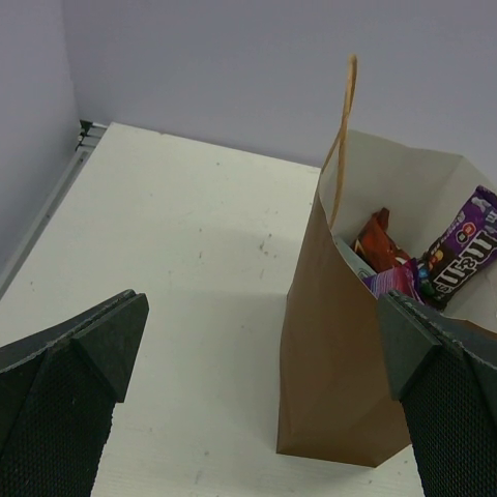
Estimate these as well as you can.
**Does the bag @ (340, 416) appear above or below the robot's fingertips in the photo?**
below

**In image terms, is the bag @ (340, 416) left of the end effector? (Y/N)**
N

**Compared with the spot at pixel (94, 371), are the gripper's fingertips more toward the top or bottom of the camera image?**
top

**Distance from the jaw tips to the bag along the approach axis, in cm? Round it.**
4 cm

